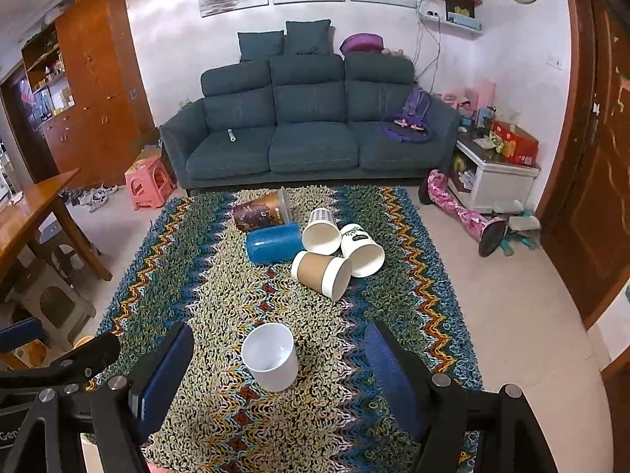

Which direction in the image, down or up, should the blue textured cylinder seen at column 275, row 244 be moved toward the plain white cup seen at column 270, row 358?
Down
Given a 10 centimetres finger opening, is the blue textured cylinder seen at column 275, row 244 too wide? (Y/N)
N
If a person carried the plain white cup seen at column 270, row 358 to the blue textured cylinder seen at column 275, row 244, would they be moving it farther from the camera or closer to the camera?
Farther
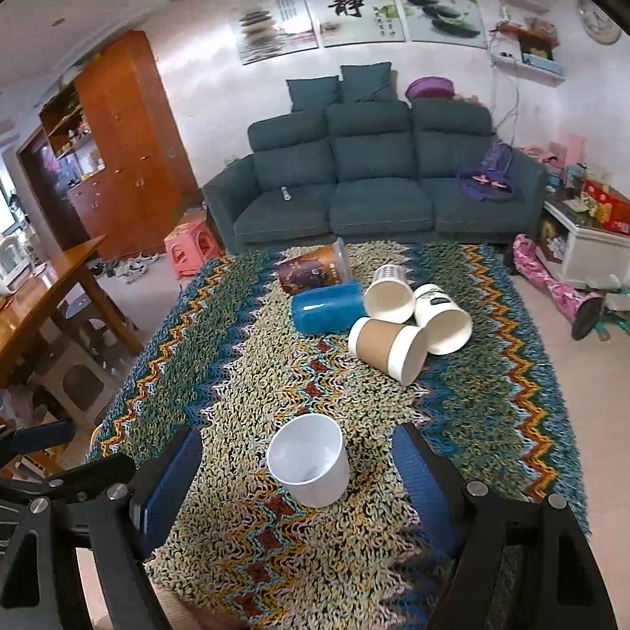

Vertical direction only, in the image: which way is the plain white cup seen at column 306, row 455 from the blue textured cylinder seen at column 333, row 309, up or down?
Down
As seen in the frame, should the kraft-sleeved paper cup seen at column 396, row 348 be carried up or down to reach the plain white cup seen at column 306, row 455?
Down
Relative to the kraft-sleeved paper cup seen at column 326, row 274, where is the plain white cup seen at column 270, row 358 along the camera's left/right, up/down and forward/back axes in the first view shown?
8.0 centimetres to the left, 8.6 centimetres down and 11.1 centimetres back
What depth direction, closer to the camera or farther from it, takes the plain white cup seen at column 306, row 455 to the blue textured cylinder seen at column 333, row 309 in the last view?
Farther
